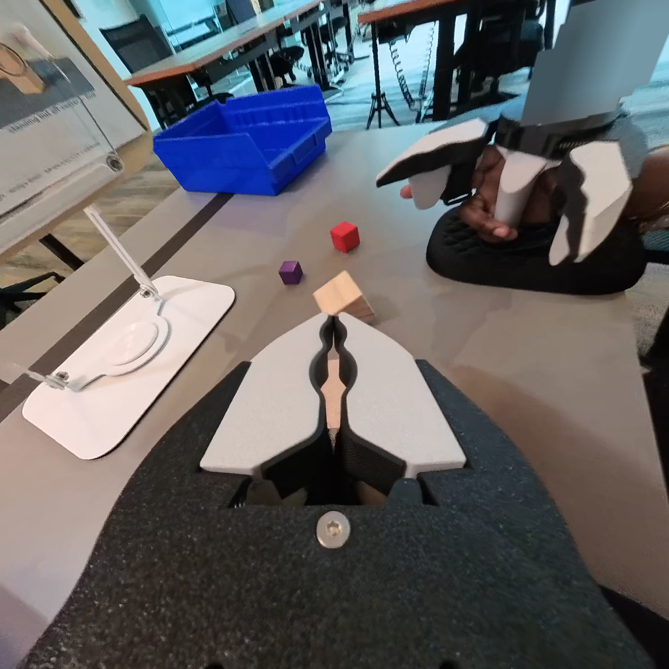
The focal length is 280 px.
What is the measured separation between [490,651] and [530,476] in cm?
3.4

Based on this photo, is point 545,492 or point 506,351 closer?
point 545,492

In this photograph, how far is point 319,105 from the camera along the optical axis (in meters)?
0.533

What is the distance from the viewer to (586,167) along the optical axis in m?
0.164

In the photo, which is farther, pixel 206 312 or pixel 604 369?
pixel 206 312

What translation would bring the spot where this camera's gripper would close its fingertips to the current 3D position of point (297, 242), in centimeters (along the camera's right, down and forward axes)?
(-5.3, -12.2, 25.6)

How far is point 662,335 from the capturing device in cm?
40.7

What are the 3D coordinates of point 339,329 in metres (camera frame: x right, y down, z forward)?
(0.002, -0.002, 0.116)

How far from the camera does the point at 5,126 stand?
201 mm

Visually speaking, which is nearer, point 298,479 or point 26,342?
point 298,479

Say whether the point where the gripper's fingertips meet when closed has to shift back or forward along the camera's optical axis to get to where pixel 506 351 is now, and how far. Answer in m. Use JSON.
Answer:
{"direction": "forward", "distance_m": 0.088}

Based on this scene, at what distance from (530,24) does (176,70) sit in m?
2.109

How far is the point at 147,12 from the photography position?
3.841 metres

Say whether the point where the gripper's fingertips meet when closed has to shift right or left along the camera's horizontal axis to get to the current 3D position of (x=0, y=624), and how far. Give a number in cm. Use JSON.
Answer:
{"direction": "left", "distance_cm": 22.7}

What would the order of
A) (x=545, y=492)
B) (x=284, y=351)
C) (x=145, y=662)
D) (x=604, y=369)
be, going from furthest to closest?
(x=604, y=369), (x=284, y=351), (x=545, y=492), (x=145, y=662)

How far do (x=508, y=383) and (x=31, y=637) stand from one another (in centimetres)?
37.1

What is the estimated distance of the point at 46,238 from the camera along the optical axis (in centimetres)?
149.9

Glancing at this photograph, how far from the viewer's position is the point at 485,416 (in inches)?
2.96

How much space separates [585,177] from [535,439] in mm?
163

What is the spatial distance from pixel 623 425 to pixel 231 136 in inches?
22.20

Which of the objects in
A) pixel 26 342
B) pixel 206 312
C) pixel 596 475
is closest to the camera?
pixel 596 475

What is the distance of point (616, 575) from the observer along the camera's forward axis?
0.476ft

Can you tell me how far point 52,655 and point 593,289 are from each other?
0.344 m

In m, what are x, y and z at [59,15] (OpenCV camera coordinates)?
(-0.218, -0.254, 0.223)

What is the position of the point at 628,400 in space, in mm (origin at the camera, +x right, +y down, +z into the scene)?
(201, 45, 192)

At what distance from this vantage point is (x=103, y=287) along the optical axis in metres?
0.443

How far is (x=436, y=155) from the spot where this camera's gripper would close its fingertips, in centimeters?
16.5
